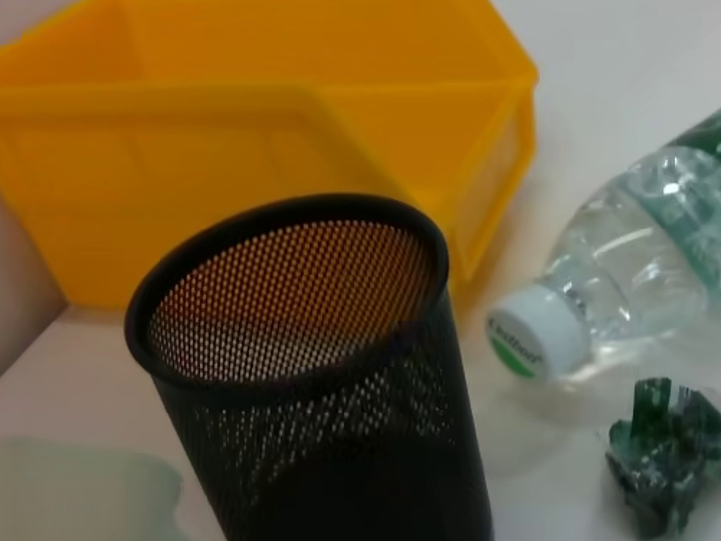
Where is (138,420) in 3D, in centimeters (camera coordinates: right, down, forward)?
(-8.8, 6.0, 35.2)

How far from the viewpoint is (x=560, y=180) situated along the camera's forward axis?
438 mm

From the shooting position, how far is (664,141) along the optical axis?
44.7 centimetres

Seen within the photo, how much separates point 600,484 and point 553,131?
0.253m

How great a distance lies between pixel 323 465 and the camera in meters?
0.207

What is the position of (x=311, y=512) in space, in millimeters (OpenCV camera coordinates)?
(-12, 60, 216)

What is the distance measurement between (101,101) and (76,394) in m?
0.126

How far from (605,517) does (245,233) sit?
13.8 cm

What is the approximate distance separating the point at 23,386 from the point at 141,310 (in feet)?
0.623

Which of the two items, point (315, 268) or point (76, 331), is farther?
point (76, 331)

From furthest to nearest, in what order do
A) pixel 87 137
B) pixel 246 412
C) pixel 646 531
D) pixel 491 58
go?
pixel 491 58 > pixel 87 137 > pixel 646 531 > pixel 246 412

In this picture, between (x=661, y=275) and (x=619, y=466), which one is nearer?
(x=619, y=466)

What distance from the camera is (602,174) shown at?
43.3 centimetres

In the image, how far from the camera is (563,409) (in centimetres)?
30.6

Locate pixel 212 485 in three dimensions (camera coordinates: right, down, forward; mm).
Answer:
(-38, 56, 226)

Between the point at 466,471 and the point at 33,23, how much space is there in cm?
31.6

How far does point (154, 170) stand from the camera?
34.4 centimetres

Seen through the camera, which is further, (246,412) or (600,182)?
(600,182)

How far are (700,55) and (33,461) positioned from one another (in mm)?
434

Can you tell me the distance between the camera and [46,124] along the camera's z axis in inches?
13.77

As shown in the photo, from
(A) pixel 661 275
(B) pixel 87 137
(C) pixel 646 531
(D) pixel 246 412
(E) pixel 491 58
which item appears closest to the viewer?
(D) pixel 246 412

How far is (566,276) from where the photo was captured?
296 mm

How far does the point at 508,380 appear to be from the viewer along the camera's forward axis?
1.064ft
